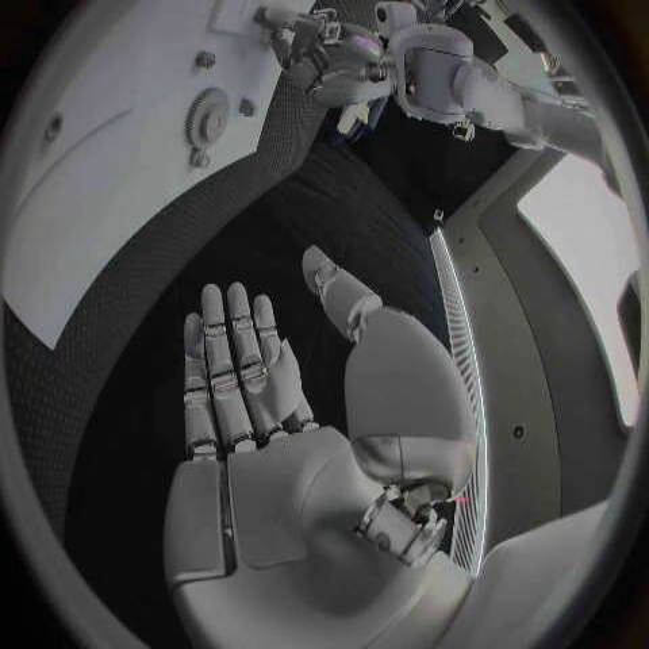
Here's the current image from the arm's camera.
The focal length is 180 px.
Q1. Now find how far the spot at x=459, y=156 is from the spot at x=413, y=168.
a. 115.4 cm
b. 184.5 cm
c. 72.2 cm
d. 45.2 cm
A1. c

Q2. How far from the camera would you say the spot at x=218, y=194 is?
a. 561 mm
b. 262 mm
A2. b

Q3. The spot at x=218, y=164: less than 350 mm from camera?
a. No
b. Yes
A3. b

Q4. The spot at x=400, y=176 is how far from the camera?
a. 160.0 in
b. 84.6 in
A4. b

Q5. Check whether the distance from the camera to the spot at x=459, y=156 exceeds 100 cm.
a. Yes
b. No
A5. a

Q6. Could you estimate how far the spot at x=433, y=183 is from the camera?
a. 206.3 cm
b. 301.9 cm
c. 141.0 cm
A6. a

